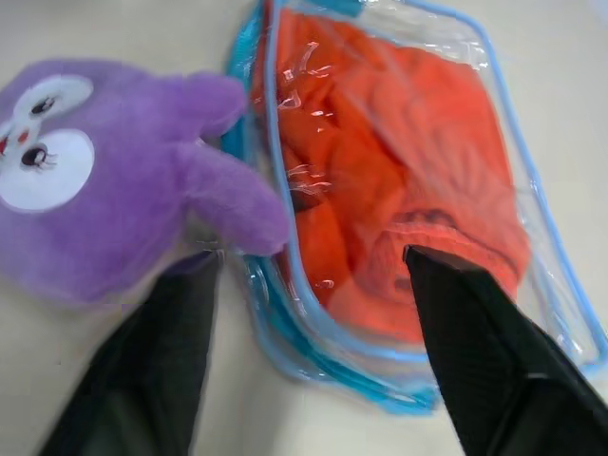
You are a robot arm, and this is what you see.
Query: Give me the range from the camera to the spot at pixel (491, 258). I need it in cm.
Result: About 17.4 cm
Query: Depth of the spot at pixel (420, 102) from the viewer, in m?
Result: About 0.209 m
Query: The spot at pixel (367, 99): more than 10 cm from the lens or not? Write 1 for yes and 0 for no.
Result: 1
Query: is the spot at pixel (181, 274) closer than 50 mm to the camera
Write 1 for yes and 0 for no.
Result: 0
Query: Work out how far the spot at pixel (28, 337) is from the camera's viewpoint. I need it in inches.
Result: About 4.2 in
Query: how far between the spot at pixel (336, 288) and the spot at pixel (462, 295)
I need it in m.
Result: About 0.075 m
